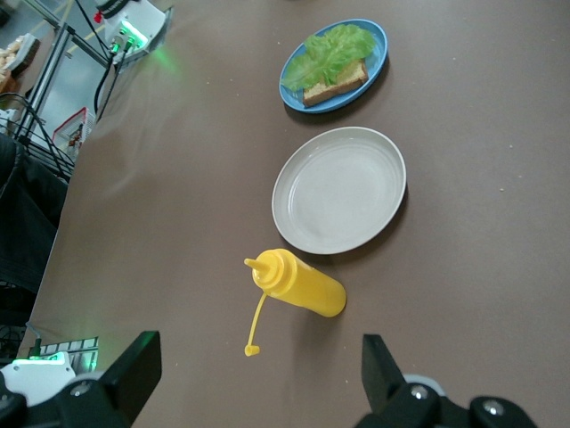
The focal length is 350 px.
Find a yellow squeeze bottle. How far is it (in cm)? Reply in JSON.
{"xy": [288, 280], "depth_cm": 30.9}
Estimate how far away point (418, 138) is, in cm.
47.6
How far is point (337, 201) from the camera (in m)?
0.49
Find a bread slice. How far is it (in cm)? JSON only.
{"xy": [353, 76], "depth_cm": 55.5}
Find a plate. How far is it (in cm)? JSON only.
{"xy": [339, 187], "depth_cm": 50.0}
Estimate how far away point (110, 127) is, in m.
0.96
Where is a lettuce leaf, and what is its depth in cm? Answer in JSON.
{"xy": [347, 44], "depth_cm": 56.8}
